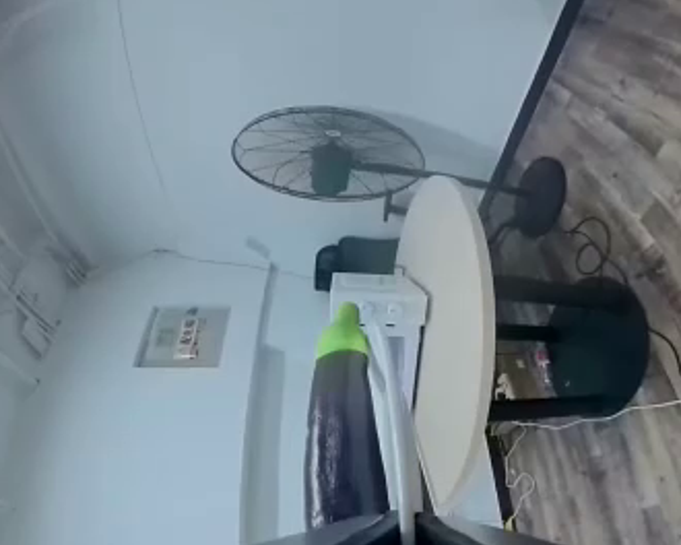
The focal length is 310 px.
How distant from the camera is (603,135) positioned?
102.1 centimetres

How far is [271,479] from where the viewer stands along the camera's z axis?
140.6 centimetres

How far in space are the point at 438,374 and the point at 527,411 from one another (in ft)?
1.49

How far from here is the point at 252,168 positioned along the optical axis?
143.1 cm

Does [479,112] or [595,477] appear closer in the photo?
[595,477]

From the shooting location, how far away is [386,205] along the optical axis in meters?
2.02

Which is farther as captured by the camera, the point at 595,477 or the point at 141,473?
the point at 141,473

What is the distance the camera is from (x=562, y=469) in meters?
0.96

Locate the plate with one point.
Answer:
(397, 432)

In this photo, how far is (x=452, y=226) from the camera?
0.67 m

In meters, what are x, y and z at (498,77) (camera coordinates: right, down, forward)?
(0.759, -1.081, 1.476)

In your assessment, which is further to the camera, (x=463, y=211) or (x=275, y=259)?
(x=275, y=259)

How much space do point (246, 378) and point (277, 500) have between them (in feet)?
2.23

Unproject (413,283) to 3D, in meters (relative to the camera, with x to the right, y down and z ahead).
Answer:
(0.224, 0.030, 0.953)

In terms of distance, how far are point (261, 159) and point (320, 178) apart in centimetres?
27.1

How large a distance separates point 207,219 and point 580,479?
2603 mm

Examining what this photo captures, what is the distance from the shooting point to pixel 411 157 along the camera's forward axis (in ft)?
4.68

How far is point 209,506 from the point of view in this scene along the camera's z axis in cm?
119.3

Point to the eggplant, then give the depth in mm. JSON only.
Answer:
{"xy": [341, 432], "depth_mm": 128}
